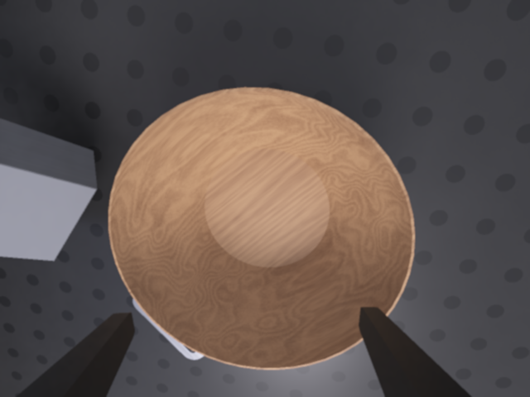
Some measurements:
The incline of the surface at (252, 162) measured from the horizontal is 0°.
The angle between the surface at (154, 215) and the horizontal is 60°.
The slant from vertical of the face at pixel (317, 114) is 20°.
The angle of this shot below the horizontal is 72°.
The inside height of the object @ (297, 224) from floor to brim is 6.1cm.
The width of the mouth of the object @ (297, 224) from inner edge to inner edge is 16.0cm.
